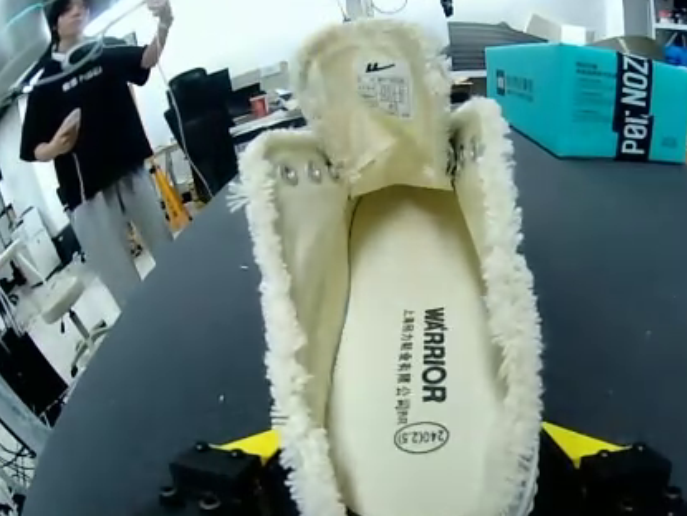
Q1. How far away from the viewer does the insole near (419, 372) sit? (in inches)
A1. 4.5 inches

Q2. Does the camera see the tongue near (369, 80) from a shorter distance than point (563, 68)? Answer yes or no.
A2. yes

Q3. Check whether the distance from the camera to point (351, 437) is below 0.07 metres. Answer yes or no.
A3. no

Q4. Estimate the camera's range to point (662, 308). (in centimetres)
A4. 12.9 centimetres

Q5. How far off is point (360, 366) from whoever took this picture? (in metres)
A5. 0.123 metres

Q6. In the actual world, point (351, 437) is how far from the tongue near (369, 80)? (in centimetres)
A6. 13.4 centimetres

